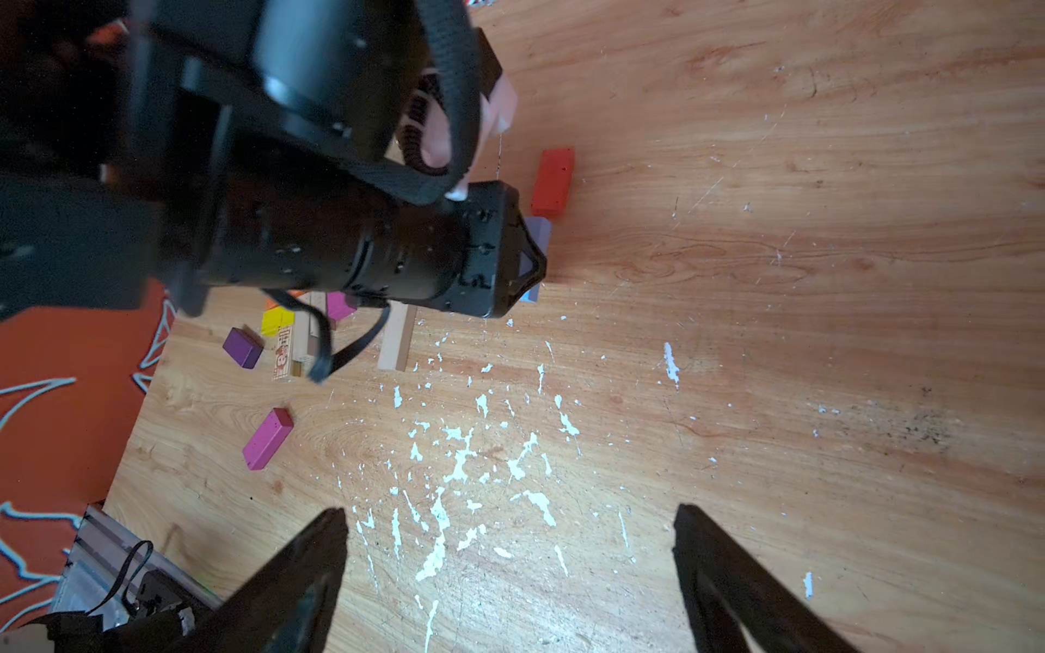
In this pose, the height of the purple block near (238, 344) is 0.015 m.
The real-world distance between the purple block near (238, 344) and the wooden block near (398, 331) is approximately 0.261 m.
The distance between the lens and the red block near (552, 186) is 0.347 m.
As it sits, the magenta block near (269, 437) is 0.015 m tall.
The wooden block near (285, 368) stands 0.015 m high.
